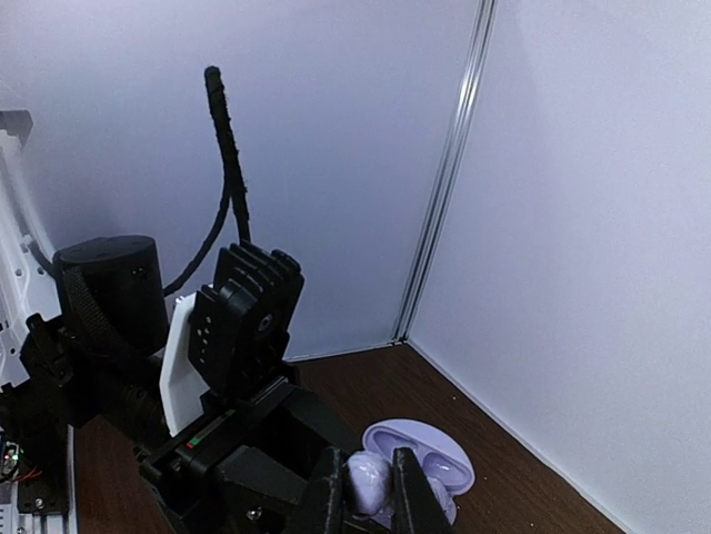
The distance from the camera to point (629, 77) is 45.6 centimeters.
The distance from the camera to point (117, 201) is 47.6 centimeters.
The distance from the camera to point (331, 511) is 6.3 centimeters.
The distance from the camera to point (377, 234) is 77.5 centimeters.
